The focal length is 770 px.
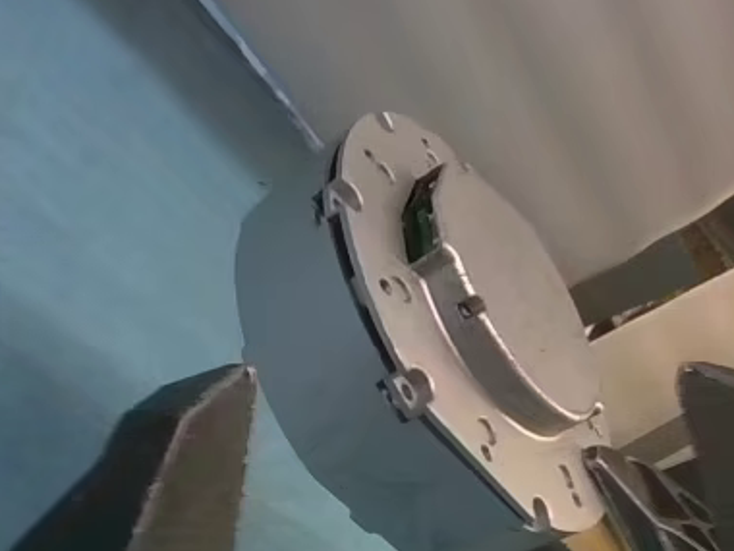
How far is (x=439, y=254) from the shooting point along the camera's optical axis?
0.132 meters

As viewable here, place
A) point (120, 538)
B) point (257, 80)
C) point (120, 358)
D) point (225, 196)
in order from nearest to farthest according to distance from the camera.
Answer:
point (120, 538), point (120, 358), point (225, 196), point (257, 80)

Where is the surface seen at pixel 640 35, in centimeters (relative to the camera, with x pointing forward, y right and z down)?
(69.7, 24.9, -21.8)

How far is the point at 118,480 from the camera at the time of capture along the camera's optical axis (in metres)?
0.070

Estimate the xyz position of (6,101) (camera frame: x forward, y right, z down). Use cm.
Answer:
(28.9, -13.5, -6.5)

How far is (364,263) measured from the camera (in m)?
0.122

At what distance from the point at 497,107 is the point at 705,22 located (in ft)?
0.661

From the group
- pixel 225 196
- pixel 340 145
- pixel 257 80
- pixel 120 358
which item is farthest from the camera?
pixel 257 80

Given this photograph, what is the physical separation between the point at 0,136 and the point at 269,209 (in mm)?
177

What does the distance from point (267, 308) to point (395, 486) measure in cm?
3.7

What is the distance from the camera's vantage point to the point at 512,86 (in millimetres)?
712

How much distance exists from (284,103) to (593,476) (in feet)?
1.944

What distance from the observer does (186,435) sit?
3.11 inches

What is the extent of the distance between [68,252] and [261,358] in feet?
0.519

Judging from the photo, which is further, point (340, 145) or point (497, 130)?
point (497, 130)

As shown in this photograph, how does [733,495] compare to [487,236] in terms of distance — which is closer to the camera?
[733,495]

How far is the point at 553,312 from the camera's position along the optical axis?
6.59 inches

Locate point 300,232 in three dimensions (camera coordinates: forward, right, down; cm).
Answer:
(12.9, -1.1, -0.7)

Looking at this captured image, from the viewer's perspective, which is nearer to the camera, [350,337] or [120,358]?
[350,337]

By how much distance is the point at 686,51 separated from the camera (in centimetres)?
71.3

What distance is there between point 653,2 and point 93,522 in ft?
2.361

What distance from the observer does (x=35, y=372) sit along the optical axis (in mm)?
212

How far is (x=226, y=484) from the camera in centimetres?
8.9
